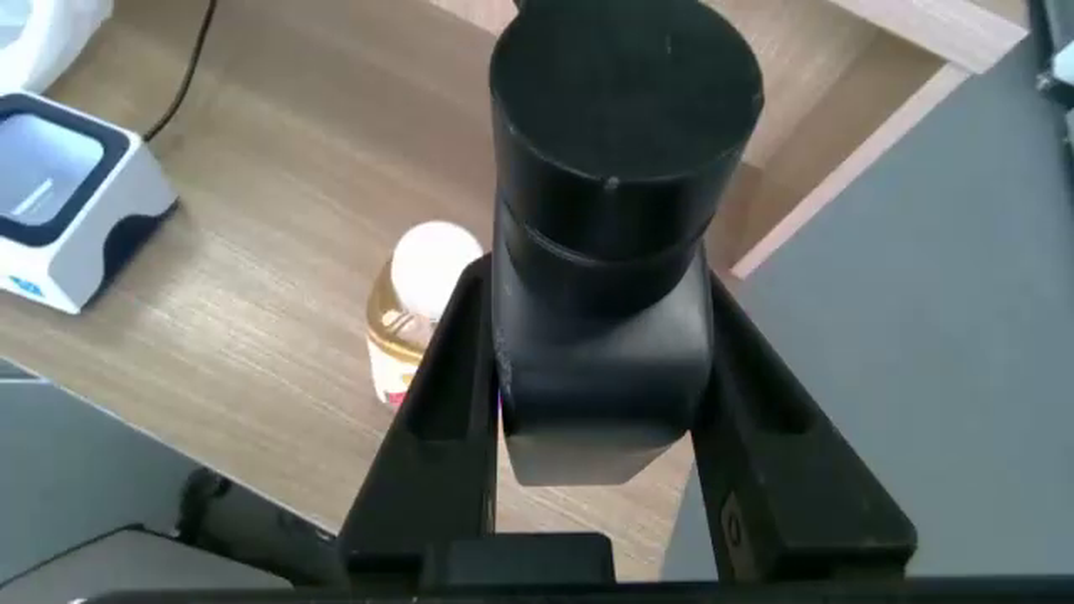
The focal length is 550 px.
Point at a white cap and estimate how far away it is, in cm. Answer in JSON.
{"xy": [438, 249], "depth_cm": 23.3}
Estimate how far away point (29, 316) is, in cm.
35.3
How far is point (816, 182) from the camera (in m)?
0.42
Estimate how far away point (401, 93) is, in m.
0.53
